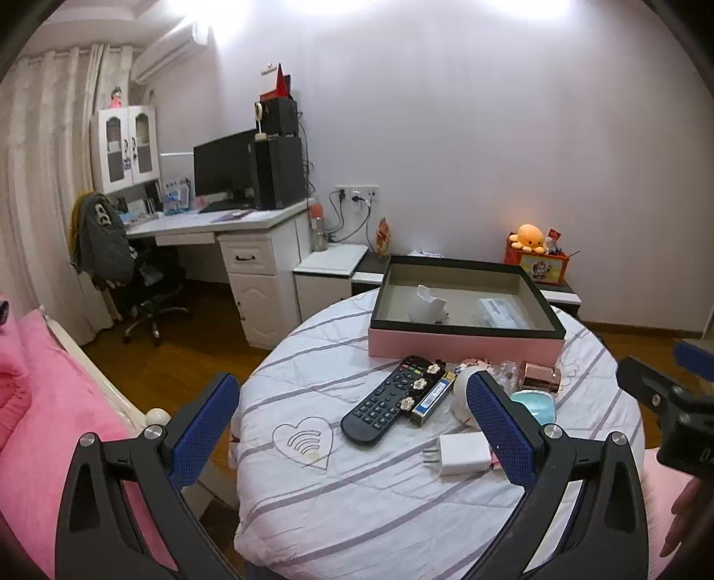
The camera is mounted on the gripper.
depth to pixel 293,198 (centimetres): 136.2
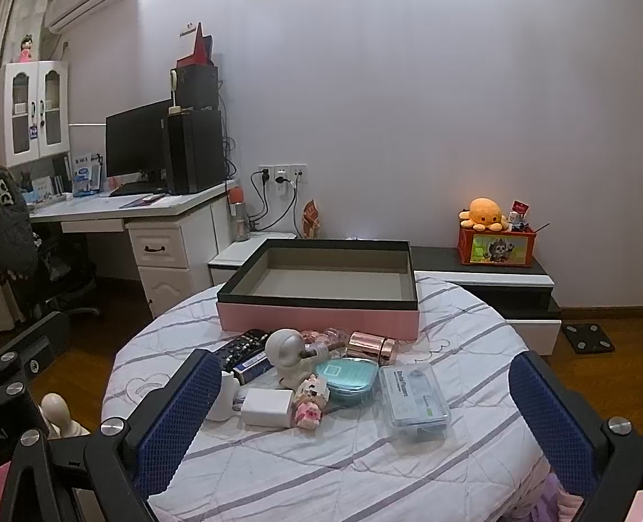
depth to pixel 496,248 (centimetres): 132.2
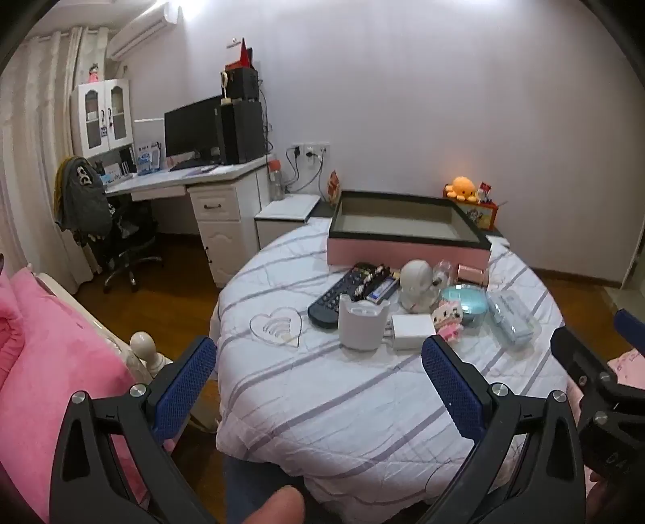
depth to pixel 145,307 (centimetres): 133.6
